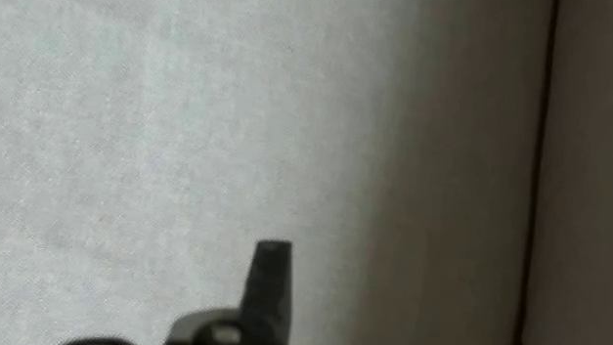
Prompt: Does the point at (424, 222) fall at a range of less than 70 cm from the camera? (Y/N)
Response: Y

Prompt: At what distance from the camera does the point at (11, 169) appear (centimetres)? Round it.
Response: 38

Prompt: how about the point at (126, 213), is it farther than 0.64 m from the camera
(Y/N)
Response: N

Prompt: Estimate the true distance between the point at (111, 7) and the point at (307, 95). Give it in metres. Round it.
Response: 0.13

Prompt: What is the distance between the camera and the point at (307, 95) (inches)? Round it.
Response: 18

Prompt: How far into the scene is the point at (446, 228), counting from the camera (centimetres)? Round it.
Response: 47

